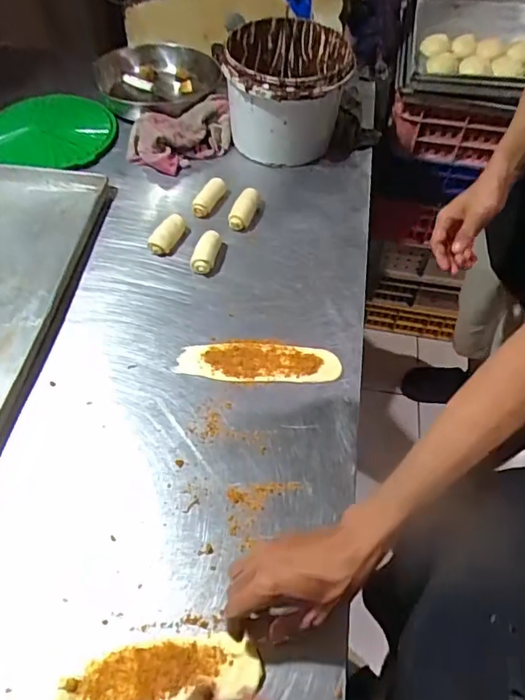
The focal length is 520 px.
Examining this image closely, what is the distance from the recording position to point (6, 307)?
2.496 ft

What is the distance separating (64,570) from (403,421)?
119.1 centimetres

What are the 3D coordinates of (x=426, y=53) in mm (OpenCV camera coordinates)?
(352, -636, 1120)

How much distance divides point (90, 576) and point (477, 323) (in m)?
0.859

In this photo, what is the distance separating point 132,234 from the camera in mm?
864

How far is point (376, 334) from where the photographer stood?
178.2 cm

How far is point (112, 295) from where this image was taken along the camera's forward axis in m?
0.778

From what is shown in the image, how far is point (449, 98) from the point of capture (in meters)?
1.111

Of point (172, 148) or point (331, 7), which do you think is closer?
point (172, 148)

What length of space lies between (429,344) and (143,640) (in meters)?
1.460

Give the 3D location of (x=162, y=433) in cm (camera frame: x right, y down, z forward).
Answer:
(-12.5, 10.4, 65.3)

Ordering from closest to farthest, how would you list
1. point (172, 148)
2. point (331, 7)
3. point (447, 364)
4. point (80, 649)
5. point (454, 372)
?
point (80, 649), point (172, 148), point (331, 7), point (454, 372), point (447, 364)

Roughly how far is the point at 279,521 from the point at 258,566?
12.1cm

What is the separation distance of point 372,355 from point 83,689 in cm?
140.6

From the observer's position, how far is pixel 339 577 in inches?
17.97

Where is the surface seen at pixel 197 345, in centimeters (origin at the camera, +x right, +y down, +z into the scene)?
(-9.0, -0.6, 72.7)

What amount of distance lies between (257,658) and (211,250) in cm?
54.1

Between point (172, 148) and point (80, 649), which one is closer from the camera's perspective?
point (80, 649)

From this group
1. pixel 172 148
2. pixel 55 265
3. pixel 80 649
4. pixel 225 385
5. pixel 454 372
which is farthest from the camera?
pixel 454 372

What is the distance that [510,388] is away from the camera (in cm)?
41.9

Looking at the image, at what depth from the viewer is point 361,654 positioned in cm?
118.1

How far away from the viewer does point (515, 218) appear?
83.3 cm

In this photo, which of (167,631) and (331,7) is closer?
(167,631)
